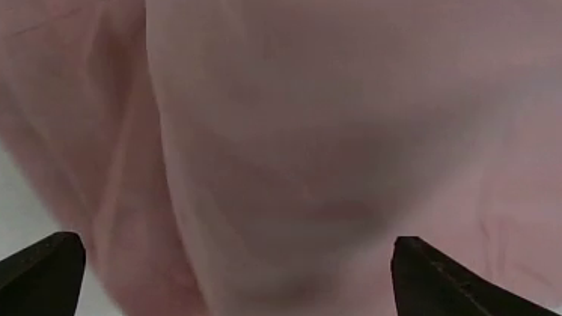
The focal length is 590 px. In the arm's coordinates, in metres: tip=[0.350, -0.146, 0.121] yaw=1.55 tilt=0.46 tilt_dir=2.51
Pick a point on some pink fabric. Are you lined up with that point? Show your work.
Pink fabric: at (268, 47)
Spot straight below the gripper: (211, 193)
Offset right in the image: about 0.017 m
Offset up in the image: about 0.043 m
Image right, in the arm's axes = (cos(yaw), sin(yaw)) = (cos(1.55), sin(1.55)) = (0.021, 1.000)
Image up, in the arm's axes = (-sin(yaw), cos(yaw)) = (-1.000, 0.021)
Move = offset right * image right + offset up * image up = 0.017 * (0.021, 1.000) + 0.043 * (-1.000, 0.021) = (-0.043, 0.018) m
Target = tip + move = (0.350, -0.146) + (-0.043, 0.018) = (0.307, -0.128) m
Distance to move = sqrt((-0.043)^2 + 0.018^2) = 0.047 m
Lined up (within 0.02 m)? 0.047 >= 0.02, so no
